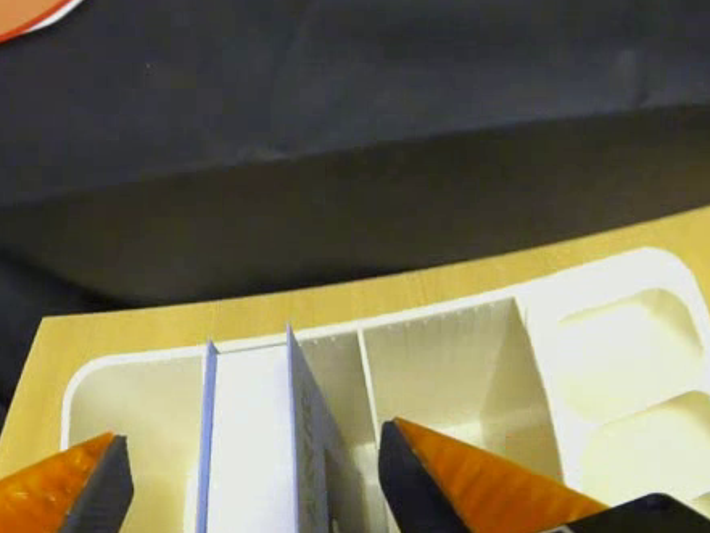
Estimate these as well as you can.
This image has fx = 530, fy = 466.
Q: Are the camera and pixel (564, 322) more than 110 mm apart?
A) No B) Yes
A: B)
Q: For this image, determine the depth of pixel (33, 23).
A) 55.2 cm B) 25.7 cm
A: B)
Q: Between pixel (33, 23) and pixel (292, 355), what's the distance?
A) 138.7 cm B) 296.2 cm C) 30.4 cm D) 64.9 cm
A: C)
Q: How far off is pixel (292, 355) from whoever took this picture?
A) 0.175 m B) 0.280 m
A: A)
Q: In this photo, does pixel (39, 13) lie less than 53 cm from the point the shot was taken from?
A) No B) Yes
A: B)
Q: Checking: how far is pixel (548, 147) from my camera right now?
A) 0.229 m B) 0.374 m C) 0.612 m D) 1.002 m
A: B)
